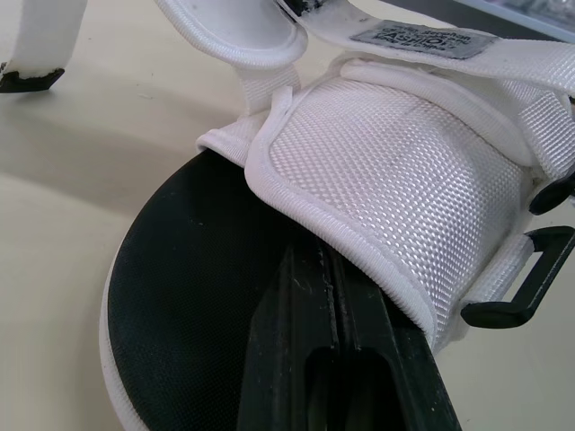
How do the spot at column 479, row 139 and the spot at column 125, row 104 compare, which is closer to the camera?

The spot at column 479, row 139.

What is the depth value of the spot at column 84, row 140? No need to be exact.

0.14 metres.

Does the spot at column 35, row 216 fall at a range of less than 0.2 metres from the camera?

Yes.

